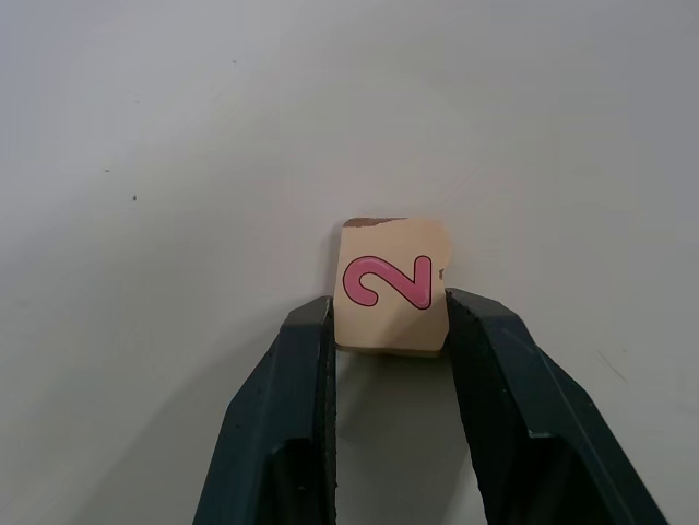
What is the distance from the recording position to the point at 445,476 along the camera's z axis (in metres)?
0.086

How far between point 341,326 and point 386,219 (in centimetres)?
2.9

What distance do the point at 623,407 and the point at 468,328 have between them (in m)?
0.042

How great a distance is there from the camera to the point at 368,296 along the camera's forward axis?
0.098 meters

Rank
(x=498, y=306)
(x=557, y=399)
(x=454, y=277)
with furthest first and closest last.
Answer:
(x=454, y=277) → (x=498, y=306) → (x=557, y=399)

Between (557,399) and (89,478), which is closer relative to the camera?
(557,399)

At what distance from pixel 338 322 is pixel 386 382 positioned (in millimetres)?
18

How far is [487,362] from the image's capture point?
7.2cm

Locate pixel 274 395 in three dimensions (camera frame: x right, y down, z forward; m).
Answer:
(-0.011, 0.020, 0.065)

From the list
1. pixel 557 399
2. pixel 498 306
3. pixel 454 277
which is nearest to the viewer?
pixel 557 399

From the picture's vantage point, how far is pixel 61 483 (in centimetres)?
8.7

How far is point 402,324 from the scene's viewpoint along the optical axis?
0.094 m

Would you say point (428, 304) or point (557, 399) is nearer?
point (557, 399)

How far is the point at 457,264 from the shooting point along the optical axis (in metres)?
0.110

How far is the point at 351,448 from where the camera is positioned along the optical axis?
0.295ft

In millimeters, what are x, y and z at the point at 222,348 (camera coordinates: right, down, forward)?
(-30, 20, 100)

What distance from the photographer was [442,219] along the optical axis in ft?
0.384

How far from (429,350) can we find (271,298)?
0.040m

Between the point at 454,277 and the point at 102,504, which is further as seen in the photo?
the point at 454,277

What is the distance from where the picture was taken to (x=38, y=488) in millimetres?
87

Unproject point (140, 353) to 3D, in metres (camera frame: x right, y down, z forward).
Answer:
(-0.049, 0.022, 0.100)

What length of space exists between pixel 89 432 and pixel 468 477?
81mm
